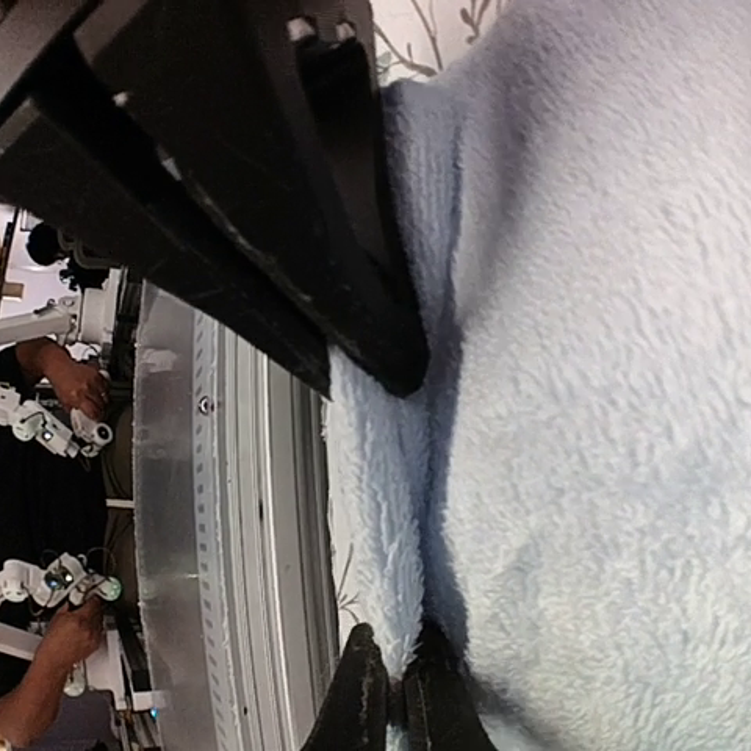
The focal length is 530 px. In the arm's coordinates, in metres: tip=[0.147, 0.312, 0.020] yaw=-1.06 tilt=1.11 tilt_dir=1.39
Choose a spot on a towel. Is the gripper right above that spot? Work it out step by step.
Towel: pixel (626, 492)
Where the gripper would land: (403, 643)
Error right in the image ≈ 0.050 m
Error up in the image ≈ 0.032 m
Image right, in the arm's axes = (cos(yaw), sin(yaw)) = (cos(-1.06), sin(-1.06)) = (0.489, -0.872)
Image up, in the arm's axes = (-sin(yaw), cos(yaw)) = (0.872, 0.489)
Move = error right * image right + error up * image up = 0.050 * (0.489, -0.872) + 0.032 * (0.872, 0.489) = (0.052, -0.028) m
Goal = tip + move = (0.147, 0.312) + (0.052, -0.028) = (0.199, 0.284) m
Length of the move = sqrt(0.052^2 + (-0.028)^2) = 0.059 m
Lined up (within 0.02 m)? 0.059 >= 0.02, so no
